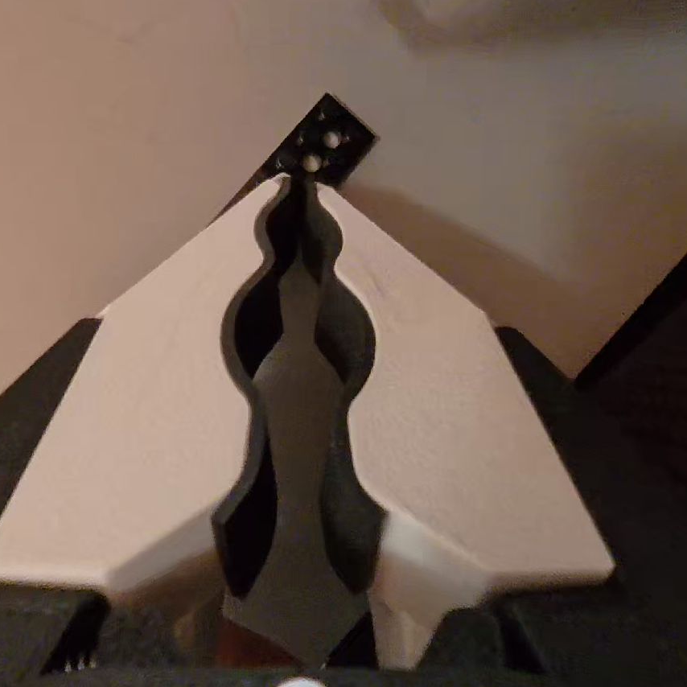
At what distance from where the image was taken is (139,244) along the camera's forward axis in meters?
0.140

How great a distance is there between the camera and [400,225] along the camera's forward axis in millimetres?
160

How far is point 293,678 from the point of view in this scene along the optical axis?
2.21 inches

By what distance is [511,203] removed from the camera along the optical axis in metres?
0.168

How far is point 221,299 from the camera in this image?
4.01 inches

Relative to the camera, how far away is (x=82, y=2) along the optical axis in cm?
13.6

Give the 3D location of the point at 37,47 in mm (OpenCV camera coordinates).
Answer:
(-68, -66, 133)

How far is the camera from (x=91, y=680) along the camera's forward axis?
5.4 centimetres

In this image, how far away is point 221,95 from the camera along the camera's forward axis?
5.73 inches

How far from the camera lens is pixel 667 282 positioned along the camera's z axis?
0.194m

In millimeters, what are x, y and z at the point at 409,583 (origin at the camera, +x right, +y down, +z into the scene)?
(7, 25, 74)
